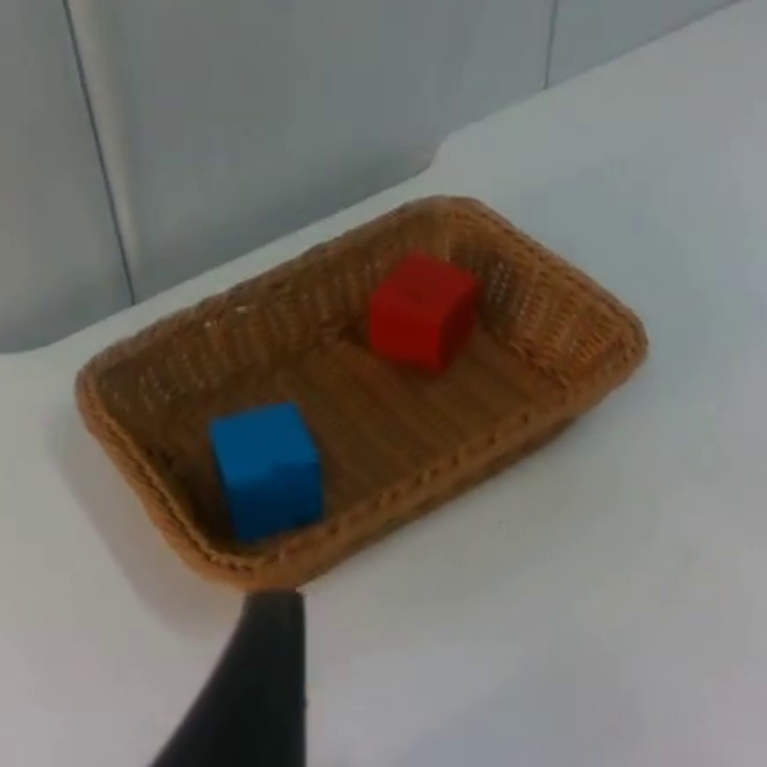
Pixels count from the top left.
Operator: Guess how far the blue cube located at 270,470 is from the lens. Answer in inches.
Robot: The estimated depth of the blue cube located at 270,470 from the camera is 21.8 inches.
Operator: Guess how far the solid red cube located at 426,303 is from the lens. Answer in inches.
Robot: The estimated depth of the solid red cube located at 426,303 from the camera is 25.0 inches.
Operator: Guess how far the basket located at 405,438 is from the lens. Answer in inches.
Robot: The estimated depth of the basket located at 405,438 from the camera is 24.8 inches.
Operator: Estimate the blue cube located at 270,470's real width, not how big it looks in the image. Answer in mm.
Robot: The blue cube located at 270,470 measures 52 millimeters across.
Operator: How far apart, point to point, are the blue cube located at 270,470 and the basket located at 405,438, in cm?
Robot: The distance separating the blue cube located at 270,470 and the basket located at 405,438 is roughly 11.0 centimeters.
